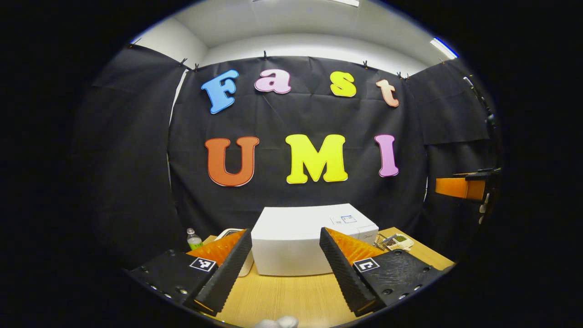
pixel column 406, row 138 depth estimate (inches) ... 30.2
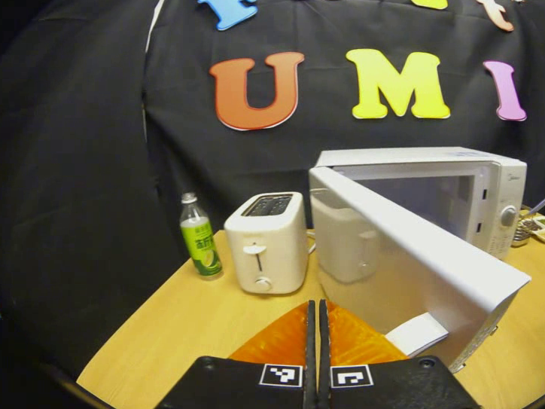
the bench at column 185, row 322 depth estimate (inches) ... 14.2
